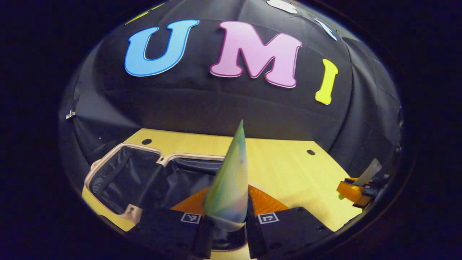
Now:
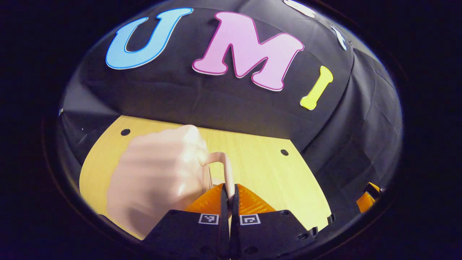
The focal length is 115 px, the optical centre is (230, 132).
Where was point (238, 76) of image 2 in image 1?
[253, 76]
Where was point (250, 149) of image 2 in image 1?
[277, 152]
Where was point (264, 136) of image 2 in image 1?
[288, 139]
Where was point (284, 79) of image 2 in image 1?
[295, 75]
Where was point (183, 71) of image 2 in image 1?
[202, 76]
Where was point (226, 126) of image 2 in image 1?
[249, 131]
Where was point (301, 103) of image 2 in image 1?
[316, 98]
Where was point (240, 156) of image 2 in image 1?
[267, 159]
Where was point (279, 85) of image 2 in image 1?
[291, 81]
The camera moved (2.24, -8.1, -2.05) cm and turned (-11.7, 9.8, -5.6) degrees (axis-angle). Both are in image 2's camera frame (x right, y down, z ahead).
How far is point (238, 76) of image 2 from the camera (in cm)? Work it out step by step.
Same point in image 1: (253, 76)
Lens distortion: too large to triangulate
Depth by eye ≈ 36.4 cm
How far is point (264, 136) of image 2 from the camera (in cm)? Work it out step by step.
Same point in image 1: (288, 139)
Lens distortion: too large to triangulate
Depth by eye ≈ 66.8 cm
